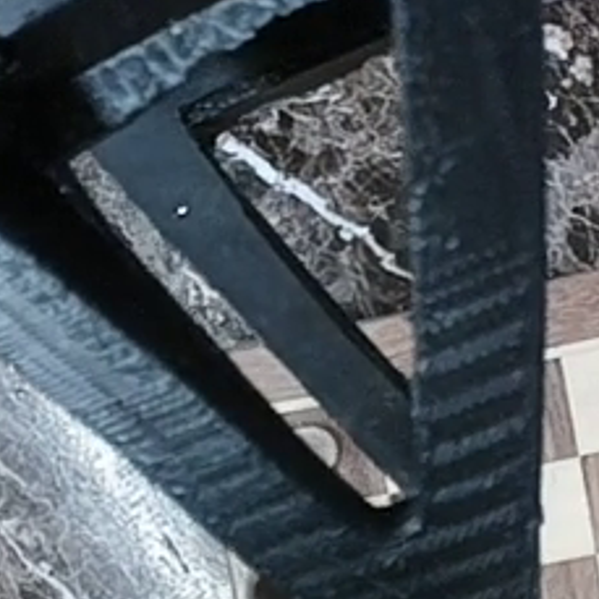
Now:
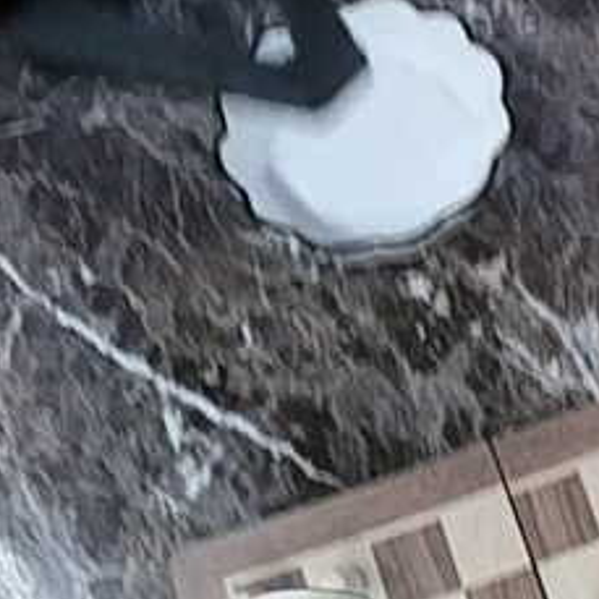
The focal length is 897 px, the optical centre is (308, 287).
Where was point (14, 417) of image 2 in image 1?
hidden
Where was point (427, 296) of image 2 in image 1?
[564, 55]
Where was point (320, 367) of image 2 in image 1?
hidden
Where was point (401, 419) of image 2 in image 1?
hidden
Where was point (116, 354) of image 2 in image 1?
hidden
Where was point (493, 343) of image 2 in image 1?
out of view
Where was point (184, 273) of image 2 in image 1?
out of view
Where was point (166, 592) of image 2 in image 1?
hidden
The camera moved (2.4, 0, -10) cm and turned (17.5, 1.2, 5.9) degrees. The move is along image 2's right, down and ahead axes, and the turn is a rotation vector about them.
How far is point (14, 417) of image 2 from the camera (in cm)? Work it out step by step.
Match in image 1: hidden, so can't triangulate
Depth by eye ≈ 43.0 cm
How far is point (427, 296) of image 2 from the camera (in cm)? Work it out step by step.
Match in image 1: (564, 55)
Lens distortion: too large to triangulate
Depth by eye ≈ 41.2 cm
